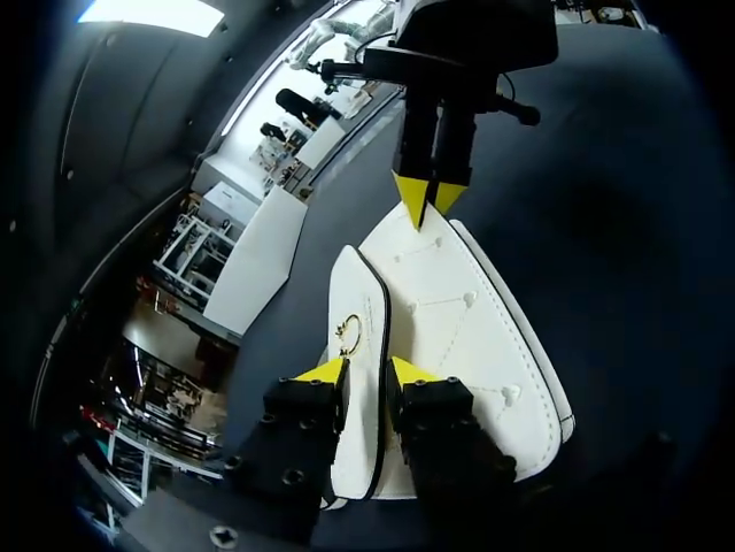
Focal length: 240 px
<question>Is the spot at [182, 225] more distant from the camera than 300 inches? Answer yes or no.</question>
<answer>No.</answer>
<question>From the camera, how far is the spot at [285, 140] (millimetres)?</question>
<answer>4598 millimetres or so.</answer>
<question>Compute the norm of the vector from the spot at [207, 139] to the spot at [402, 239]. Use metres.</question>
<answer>Straight line: 6.195 metres.</answer>
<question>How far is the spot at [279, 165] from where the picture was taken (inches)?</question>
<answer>196.2 inches, roughly.</answer>
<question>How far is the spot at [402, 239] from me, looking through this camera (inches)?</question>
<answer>I'd estimate 7.0 inches.</answer>
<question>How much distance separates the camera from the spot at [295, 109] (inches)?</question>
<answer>145.3 inches or so.</answer>
